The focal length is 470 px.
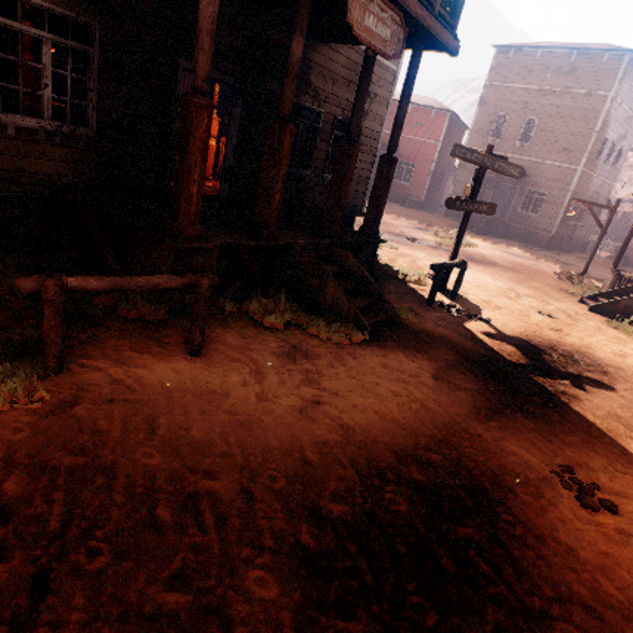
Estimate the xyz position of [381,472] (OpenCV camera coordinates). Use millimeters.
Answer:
(569, 1389, 4046)

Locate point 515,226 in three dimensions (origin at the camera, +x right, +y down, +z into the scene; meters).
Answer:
(13.24, -5.81, 32.48)

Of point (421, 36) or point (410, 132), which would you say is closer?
point (421, 36)

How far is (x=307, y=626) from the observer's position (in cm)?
249

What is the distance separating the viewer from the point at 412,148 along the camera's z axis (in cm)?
3645

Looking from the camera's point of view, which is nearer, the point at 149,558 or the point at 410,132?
the point at 149,558

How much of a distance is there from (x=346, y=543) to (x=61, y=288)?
10.3ft

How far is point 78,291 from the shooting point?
14.0 feet

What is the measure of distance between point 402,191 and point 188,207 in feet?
109

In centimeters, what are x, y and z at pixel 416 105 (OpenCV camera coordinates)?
(716, -1491, 3576)

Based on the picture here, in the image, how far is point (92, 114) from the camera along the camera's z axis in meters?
7.56

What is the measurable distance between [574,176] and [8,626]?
3426 cm

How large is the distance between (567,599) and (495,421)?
8.48 feet

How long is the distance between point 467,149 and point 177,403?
9101mm

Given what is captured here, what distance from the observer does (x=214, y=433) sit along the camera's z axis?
4.05 m

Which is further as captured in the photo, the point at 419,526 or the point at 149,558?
the point at 419,526

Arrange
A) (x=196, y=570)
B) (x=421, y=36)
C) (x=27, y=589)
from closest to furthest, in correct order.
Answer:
(x=27, y=589), (x=196, y=570), (x=421, y=36)

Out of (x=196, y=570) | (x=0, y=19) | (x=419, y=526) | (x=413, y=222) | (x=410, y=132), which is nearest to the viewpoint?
(x=196, y=570)

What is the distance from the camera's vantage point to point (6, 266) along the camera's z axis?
6.65m

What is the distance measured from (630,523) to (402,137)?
35853mm

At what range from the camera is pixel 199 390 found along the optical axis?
4.66 m

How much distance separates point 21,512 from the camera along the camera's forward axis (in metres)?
2.78

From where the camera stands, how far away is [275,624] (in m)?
2.45
